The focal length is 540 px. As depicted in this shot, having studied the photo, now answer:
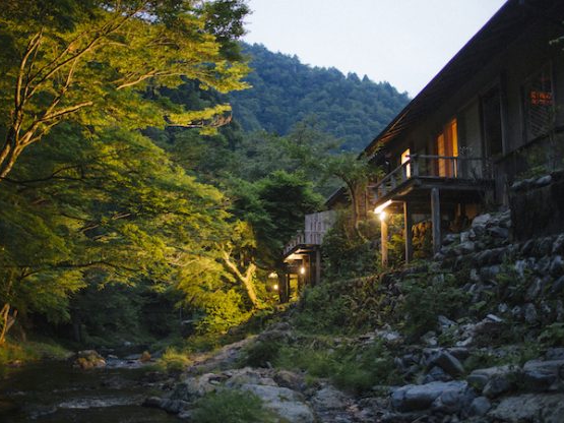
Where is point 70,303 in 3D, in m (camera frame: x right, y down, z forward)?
(-12.51, 5.45, 32.76)

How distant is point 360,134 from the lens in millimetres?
71382

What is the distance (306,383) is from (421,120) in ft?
42.5

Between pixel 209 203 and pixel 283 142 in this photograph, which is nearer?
pixel 209 203

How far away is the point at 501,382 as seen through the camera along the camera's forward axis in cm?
613

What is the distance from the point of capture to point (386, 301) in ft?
45.8

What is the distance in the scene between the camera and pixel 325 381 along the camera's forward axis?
10.4 meters

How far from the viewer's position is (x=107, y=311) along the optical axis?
3596cm

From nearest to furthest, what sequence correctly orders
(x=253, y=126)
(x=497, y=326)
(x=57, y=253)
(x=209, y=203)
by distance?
(x=497, y=326) < (x=57, y=253) < (x=209, y=203) < (x=253, y=126)

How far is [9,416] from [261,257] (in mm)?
21668

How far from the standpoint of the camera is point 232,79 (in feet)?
41.1

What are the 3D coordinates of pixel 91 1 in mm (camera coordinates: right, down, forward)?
(-3114, -3446, 9058)

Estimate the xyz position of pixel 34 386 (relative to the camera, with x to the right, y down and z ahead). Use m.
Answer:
(-6.44, 4.56, 14.43)

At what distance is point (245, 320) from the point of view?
1070 inches

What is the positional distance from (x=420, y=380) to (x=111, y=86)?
7.71 meters

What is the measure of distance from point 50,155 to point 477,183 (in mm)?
10800

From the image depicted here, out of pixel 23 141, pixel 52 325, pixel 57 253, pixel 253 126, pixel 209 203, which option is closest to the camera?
pixel 23 141

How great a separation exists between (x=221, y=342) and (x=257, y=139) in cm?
3578

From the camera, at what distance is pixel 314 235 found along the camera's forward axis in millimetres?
25829

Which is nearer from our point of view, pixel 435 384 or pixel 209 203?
pixel 435 384

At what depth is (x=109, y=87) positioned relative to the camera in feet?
34.3

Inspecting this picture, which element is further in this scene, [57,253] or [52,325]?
[52,325]

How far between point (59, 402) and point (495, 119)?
533 inches
